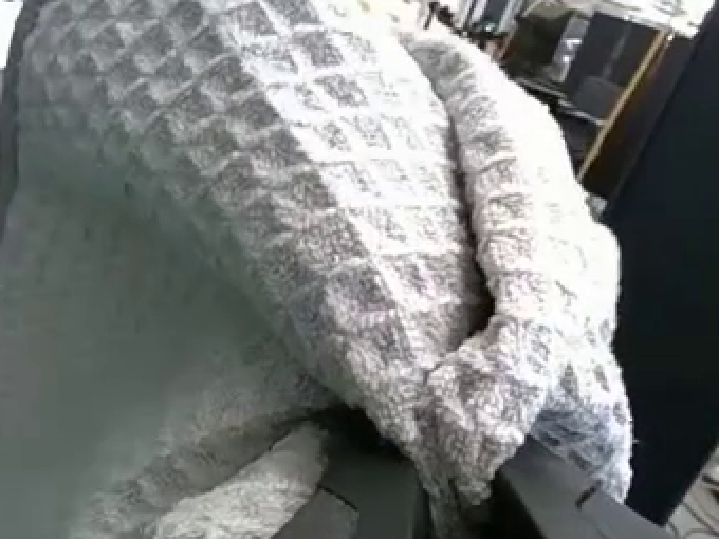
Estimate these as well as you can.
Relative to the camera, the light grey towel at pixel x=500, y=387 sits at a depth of 8.3 cm.
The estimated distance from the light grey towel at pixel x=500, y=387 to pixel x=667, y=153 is 173.9 cm.
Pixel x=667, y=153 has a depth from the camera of 163.9 cm.
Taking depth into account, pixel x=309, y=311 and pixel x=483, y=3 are 462.4 cm apart.
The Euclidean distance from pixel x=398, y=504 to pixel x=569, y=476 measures 2.1 cm.
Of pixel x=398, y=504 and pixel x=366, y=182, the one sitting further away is pixel x=366, y=182.
